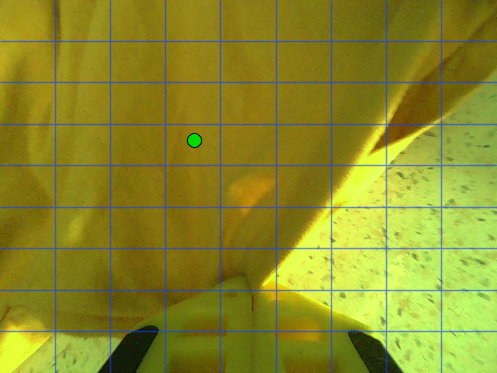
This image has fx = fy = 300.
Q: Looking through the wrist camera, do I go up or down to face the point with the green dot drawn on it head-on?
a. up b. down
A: a.
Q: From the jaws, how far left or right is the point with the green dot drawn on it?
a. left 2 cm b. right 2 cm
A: a.
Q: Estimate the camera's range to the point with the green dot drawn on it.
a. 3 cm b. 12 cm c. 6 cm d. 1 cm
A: b.
